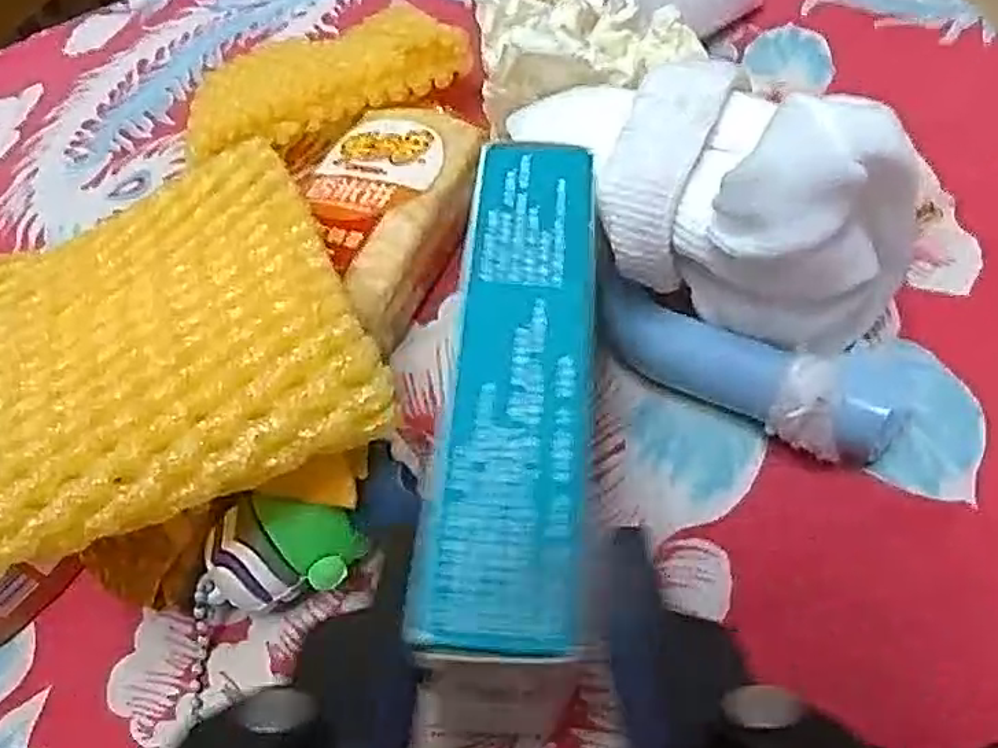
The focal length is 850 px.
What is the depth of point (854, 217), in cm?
12.4
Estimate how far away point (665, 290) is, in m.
0.15
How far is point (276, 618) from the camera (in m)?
0.15
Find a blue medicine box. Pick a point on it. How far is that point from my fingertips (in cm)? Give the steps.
Where the fingertips would meet: pixel (523, 566), depth ~ 12.9 cm
Blue medicine box: pixel (503, 549), depth ~ 10.0 cm
Forward = object depth - fingertip depth = 10.0 - 12.9 = -2.9 cm
Right of the fingertips ~ -0.3 cm
Down from the fingertips ~ -1.0 cm
Straight-line distance = sqrt(forward**2 + right**2 + down**2) = sqrt((-2.9)**2 + (-0.3)**2 + (-1.0)**2) = 3.1 cm
